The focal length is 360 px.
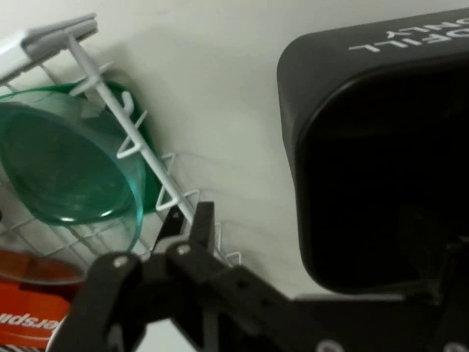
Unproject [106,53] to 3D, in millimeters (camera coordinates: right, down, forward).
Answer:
(-101, -96, 284)

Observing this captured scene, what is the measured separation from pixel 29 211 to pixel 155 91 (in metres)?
0.157

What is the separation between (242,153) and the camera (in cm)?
33.1

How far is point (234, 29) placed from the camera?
27.8cm

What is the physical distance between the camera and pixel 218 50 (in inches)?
11.21

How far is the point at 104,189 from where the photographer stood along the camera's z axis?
31.8 centimetres

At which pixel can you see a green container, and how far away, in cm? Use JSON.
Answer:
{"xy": [65, 161], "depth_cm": 30.7}

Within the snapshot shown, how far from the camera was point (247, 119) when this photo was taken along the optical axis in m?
0.315

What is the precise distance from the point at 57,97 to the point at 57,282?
0.180 metres

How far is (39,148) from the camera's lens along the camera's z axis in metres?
0.300

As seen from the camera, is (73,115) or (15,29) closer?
(73,115)

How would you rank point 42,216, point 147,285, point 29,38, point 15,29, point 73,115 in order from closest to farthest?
point 147,285, point 29,38, point 73,115, point 15,29, point 42,216

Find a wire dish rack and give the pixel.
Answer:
(133, 131)

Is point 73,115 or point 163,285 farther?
point 73,115

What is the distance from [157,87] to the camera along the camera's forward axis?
0.298 meters

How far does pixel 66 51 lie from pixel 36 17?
30 mm

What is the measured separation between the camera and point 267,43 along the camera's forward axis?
0.931ft

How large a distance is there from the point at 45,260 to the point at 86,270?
39mm

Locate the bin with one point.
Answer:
(328, 63)

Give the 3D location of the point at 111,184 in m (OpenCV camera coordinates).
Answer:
(-0.107, 0.007, 0.316)
